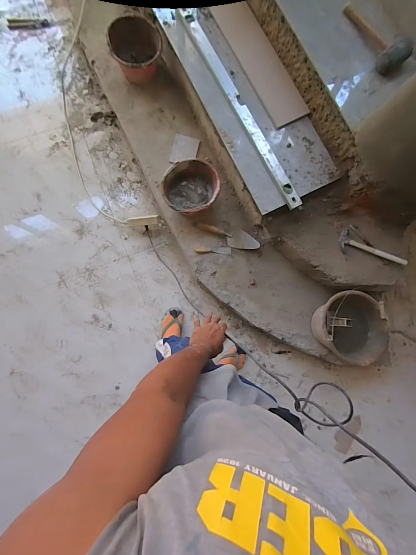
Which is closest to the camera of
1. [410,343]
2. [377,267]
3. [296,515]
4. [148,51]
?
[296,515]

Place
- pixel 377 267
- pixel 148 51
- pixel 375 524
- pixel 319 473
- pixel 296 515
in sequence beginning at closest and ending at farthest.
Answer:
pixel 296 515
pixel 375 524
pixel 319 473
pixel 377 267
pixel 148 51

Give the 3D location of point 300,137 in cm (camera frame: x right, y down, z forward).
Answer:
(37.7, -57.2, 109.9)

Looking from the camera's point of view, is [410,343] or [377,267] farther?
[410,343]

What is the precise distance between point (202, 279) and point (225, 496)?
1072 millimetres

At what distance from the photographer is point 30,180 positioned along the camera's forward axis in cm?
137.6

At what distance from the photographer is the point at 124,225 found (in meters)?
1.398

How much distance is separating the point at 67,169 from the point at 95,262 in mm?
507

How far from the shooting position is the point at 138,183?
1.435 m

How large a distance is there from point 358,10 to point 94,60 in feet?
3.732

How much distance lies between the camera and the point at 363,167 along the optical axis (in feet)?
3.194

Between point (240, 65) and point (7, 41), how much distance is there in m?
1.285

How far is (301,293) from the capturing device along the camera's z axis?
4.125 ft

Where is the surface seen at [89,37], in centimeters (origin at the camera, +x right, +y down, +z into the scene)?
(-56.1, -113.1, 127.0)

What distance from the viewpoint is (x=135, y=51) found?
1.240 m

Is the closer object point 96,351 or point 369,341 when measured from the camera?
point 369,341

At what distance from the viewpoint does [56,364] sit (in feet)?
4.337

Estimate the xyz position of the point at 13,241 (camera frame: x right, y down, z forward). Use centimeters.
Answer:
(-99.9, -18.3, 137.9)

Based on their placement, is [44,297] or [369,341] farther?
[44,297]

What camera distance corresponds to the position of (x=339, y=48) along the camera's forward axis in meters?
0.963

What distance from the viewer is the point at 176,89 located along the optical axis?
1.296m

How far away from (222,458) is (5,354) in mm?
1504

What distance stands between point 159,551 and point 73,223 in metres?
1.466
